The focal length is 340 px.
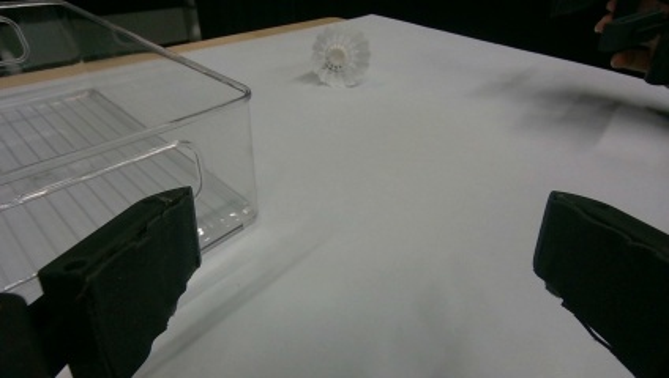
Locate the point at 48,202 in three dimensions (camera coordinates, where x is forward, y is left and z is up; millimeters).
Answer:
(118, 99, -5)

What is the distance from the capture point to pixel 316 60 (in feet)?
1.217

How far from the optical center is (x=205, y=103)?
187 millimetres

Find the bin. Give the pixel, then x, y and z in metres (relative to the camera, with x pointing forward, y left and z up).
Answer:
(101,148), at (0.118, 0.081, 0.014)

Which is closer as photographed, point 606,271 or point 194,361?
point 606,271

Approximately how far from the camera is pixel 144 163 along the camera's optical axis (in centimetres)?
13.8

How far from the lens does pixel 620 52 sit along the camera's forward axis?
326 mm

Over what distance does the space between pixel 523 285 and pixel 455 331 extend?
5.1 cm

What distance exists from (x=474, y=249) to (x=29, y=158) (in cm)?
29.8

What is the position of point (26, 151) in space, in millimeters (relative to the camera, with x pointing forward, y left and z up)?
(238, 216, 26)

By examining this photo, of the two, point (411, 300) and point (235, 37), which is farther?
point (235, 37)

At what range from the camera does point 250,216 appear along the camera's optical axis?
0.651ft

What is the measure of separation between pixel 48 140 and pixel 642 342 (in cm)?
33.3

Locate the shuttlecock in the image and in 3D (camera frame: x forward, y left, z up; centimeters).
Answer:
(340, 54), at (37.0, -0.6, 14.7)

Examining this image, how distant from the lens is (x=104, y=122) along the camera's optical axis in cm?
27.6

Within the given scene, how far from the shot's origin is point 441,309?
165mm

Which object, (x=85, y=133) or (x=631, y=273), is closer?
(x=631, y=273)

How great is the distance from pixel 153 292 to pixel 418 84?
378 mm

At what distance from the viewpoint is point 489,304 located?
16.9 centimetres
